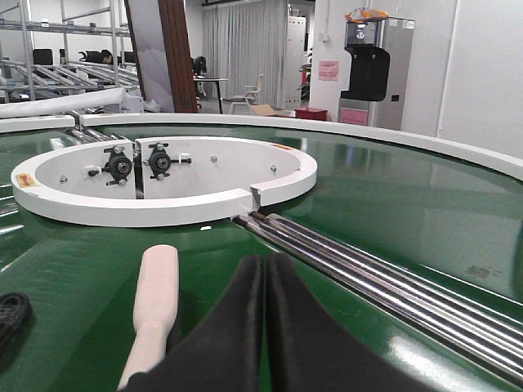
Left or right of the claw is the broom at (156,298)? That's left.
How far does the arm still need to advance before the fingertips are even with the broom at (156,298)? The broom at (156,298) is 0.195 meters ahead.
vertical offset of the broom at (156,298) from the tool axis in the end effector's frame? Shift 0.152 meters down.
